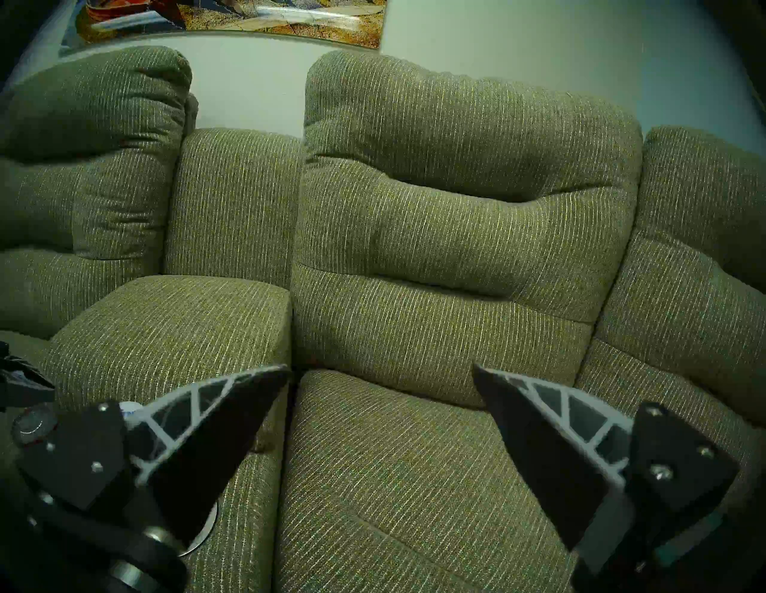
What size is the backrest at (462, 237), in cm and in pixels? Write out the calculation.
Real span ≈ 62.4 cm
Opposite edges: (299, 205), (616, 269)
Span in the image = √((616 − 299)² + (269 − 205)²) = 323 px
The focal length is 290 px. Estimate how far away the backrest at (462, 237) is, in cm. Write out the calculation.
Distance from the camera = focal length × real span ÷ span in the image = 290 × 62.4 ÷ 323 = 56.0 cm
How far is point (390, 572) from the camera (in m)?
0.252
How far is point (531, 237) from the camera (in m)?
0.493
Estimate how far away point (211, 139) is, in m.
0.626
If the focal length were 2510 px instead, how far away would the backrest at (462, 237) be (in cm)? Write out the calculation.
Distance from the camera = focal length × real span ÷ span in the image = 2510 × 62.4 ÷ 323 = 484.9 cm
